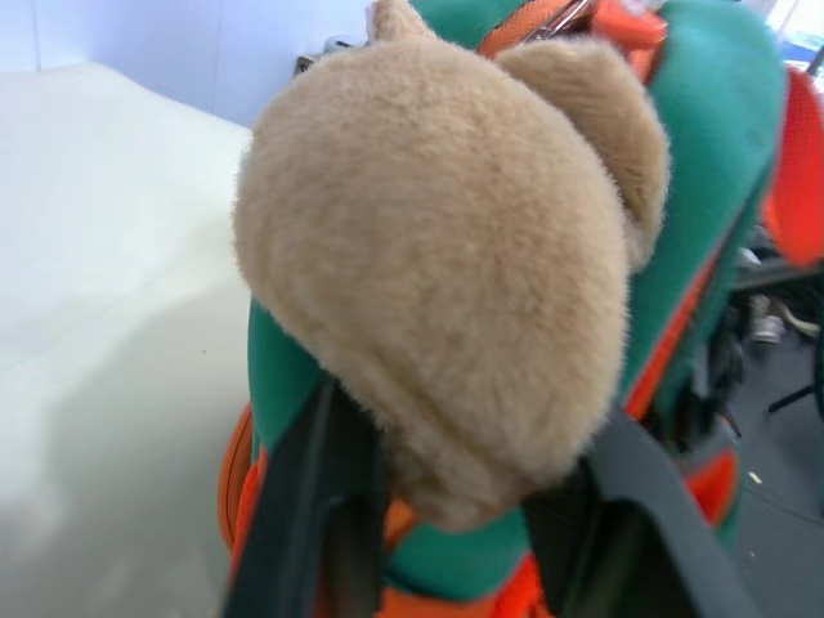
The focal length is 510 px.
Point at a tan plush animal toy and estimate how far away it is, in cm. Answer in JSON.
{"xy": [447, 213], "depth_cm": 6.1}
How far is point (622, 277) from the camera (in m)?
0.063
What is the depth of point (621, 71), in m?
0.075
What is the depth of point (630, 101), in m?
0.073
